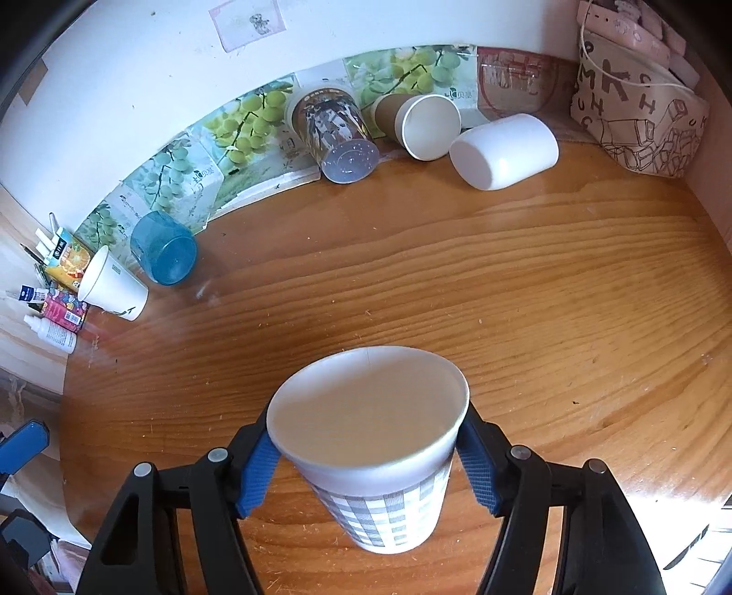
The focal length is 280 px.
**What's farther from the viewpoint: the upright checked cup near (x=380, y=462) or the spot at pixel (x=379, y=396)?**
spot at pixel (x=379, y=396)

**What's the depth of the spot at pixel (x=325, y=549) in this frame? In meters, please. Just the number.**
0.135

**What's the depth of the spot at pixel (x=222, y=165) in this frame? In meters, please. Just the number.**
0.309

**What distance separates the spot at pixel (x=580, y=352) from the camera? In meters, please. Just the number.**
0.150

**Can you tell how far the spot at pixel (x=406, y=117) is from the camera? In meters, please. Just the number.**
0.196

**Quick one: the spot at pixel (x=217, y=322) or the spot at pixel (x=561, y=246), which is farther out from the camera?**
spot at pixel (x=217, y=322)

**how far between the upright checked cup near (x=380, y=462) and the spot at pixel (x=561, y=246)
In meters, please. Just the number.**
0.211

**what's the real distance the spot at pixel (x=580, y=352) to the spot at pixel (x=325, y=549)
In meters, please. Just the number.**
0.211

